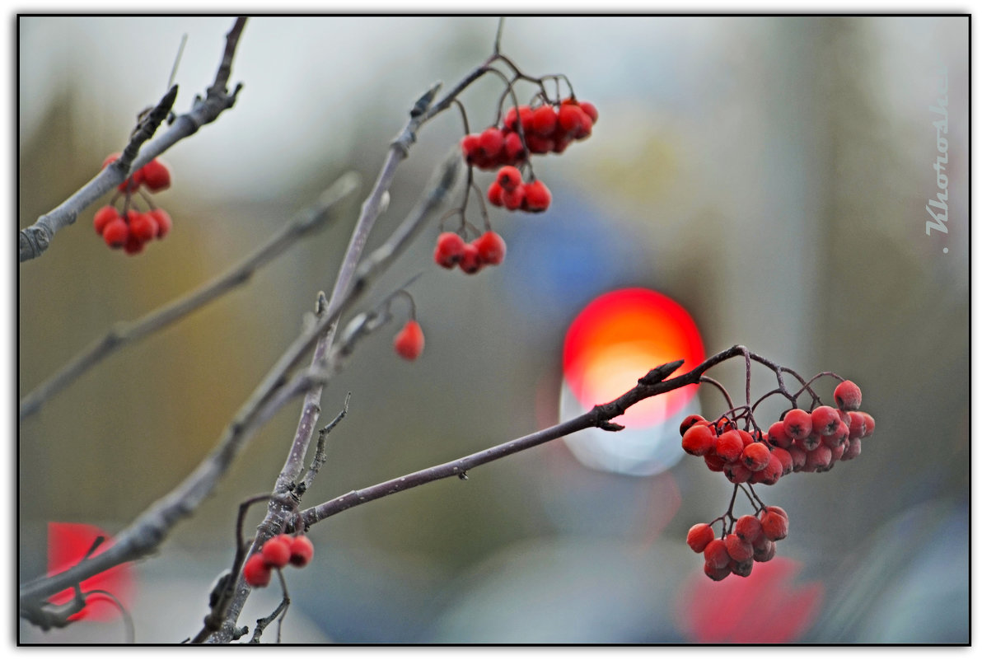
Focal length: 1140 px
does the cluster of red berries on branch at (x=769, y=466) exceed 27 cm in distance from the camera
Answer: Yes.
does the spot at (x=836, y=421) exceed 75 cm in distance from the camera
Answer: No.
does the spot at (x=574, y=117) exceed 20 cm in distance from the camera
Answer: Yes.
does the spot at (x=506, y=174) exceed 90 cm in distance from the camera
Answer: No.
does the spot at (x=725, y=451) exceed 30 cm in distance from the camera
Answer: Yes.
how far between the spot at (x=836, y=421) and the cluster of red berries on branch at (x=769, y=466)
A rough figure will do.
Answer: About 3 cm.
